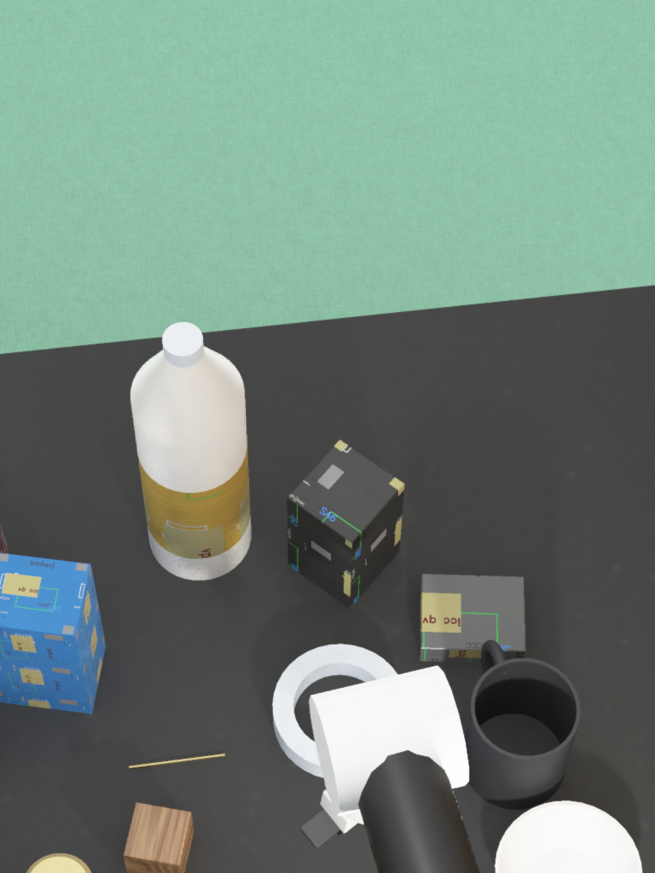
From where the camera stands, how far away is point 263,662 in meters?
1.85

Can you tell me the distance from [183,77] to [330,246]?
1.127 ft

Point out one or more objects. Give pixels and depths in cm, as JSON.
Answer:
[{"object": "cube", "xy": [158, 840], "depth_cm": 172.8}]

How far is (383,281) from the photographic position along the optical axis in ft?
9.37

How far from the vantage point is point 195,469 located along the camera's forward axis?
172.5 cm

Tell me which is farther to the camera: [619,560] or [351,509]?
[619,560]

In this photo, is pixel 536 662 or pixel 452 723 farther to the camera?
pixel 536 662

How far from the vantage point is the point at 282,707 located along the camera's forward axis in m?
1.81

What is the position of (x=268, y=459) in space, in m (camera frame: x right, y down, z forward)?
(-0.052, 0.021, 1.951)

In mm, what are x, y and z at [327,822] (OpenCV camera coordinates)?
(0, 279, 1608)

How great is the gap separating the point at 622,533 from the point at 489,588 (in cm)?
13.8

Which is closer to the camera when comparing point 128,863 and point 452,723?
point 452,723

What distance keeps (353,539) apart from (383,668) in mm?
122

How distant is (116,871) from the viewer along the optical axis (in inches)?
69.32

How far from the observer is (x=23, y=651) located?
173.6cm

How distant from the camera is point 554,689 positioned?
5.768 feet

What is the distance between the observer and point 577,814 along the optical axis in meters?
1.76

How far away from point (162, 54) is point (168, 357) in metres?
1.47
